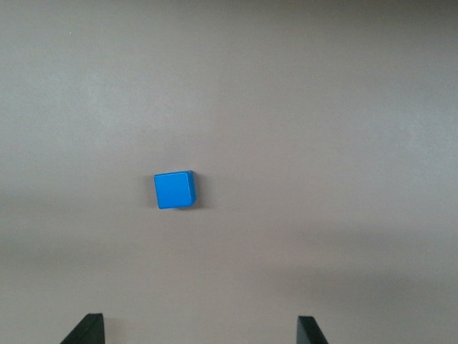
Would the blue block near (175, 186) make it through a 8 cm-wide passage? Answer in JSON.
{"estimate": true}
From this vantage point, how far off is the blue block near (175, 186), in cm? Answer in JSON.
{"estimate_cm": 45.8}
